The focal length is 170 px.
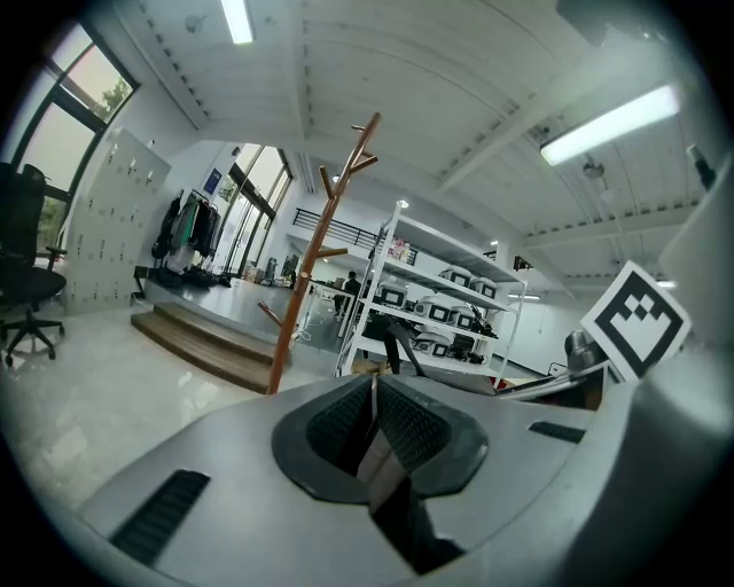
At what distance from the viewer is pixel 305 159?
15.290ft

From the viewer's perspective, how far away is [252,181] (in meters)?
3.730

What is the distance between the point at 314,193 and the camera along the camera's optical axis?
6.630 m

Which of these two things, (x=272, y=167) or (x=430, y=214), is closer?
(x=272, y=167)

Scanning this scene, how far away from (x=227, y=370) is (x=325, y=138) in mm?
2726

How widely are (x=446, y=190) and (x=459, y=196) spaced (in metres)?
0.214

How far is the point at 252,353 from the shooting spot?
1.442 m

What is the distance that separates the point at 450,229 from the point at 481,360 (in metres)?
5.517

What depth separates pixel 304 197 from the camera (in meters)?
6.579

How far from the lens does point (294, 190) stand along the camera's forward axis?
5.884m

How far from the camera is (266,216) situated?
5.233 metres

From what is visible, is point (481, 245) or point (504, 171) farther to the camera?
point (481, 245)

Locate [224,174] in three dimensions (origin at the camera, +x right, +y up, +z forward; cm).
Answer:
(-283.1, 230.4, 239.1)

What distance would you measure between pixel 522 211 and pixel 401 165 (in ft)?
5.967

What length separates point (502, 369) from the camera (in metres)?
1.749

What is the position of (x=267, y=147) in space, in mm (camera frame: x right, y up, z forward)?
(-2828, 4060, 3565)

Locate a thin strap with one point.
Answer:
(387, 495)

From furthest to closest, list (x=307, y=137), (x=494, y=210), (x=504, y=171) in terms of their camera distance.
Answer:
(x=494, y=210) → (x=307, y=137) → (x=504, y=171)
